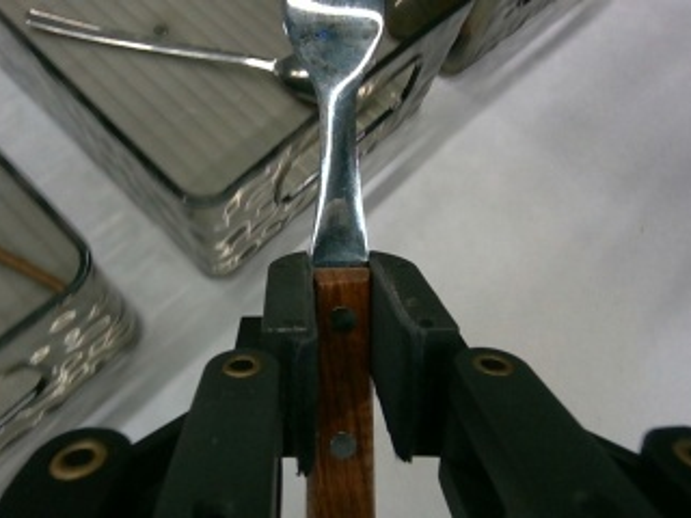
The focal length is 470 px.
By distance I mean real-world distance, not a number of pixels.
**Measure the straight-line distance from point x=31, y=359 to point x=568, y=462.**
approx. 13.8 cm

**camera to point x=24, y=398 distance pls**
approx. 14.4 cm

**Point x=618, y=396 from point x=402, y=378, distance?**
approx. 19.0 cm

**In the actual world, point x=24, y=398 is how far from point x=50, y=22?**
approx. 20.4 cm

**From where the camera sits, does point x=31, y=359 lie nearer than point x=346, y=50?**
no

